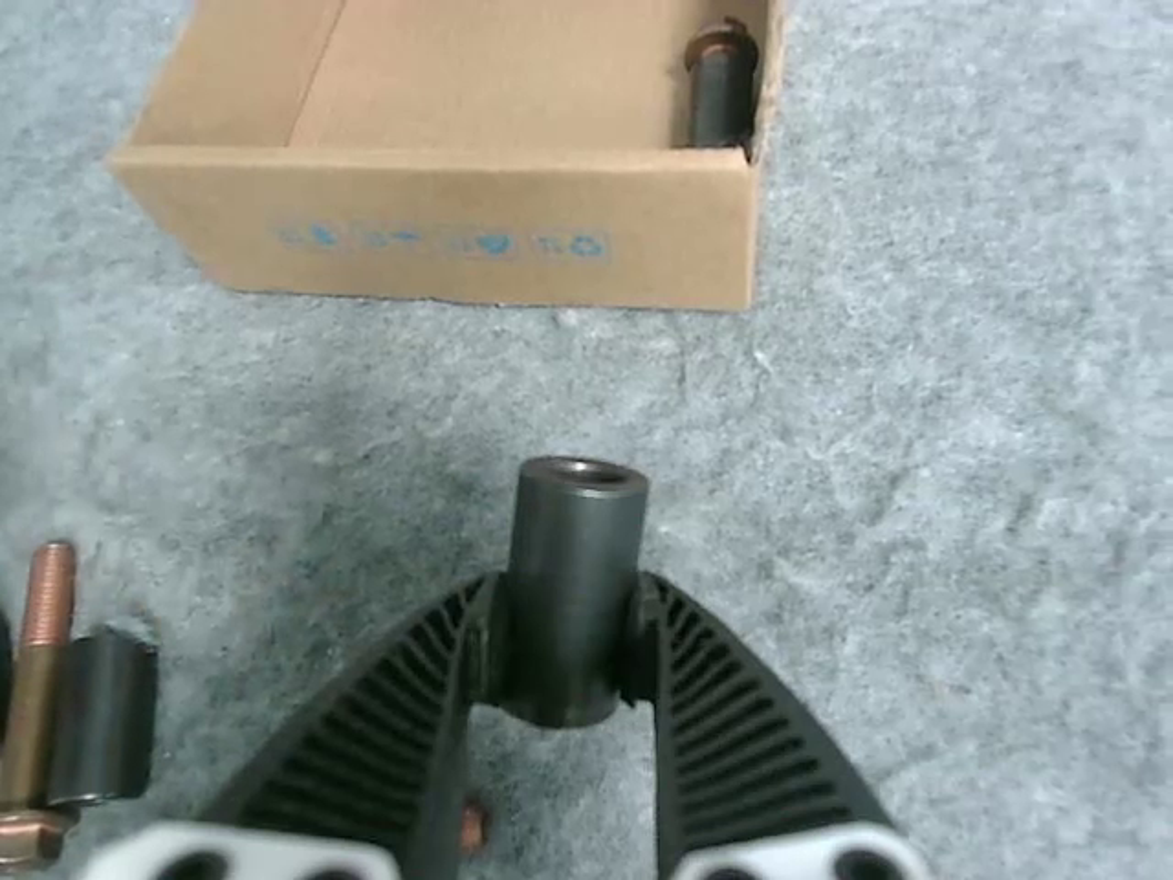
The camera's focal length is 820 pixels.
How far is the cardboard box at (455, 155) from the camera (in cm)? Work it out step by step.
Actual size ≈ 14.8 cm
Endpoints: (112, 155), (757, 155)
Size in pixels = 757 − 112 = 645 px
Distance = focal length × actual size ÷ size in pixels = 820 × 14.8 ÷ 645 = 18.8 cm
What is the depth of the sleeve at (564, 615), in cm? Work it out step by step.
Actual size ≈ 4.0 cm
Endpoints: (549, 726), (587, 459)
Size in pixels = √((587 − 549)² + (726 − 459)²) = 270 px
Distance = focal length × actual size ÷ size in pixels = 820 × 4.0 ÷ 270 = 12.1 cm
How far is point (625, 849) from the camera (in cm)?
15.9
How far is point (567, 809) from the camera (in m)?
0.164
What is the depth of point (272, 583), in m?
0.195
